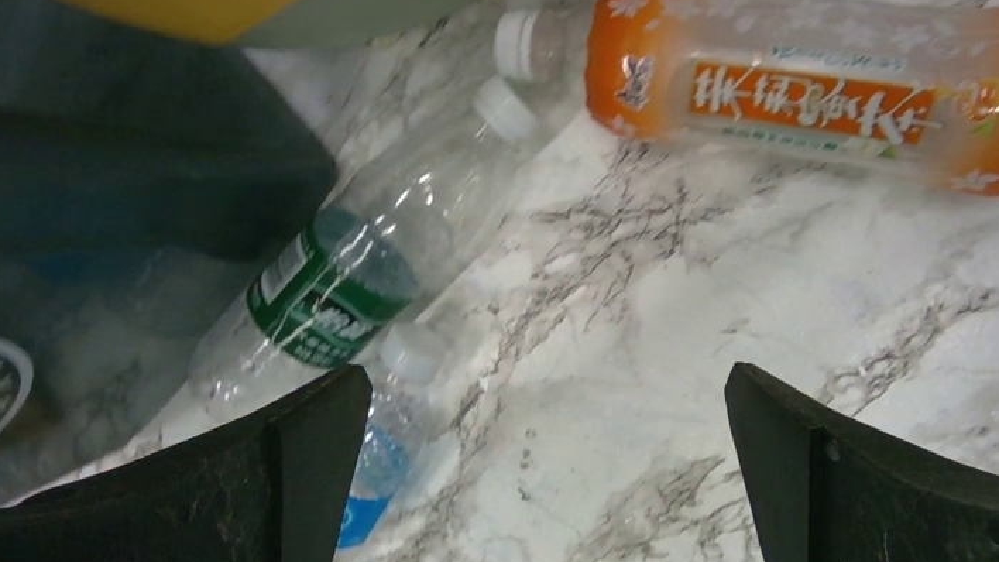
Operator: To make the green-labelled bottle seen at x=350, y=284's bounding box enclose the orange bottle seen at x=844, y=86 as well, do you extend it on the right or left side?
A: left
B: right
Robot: B
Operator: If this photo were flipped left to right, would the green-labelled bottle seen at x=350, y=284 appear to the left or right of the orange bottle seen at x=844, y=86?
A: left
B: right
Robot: B
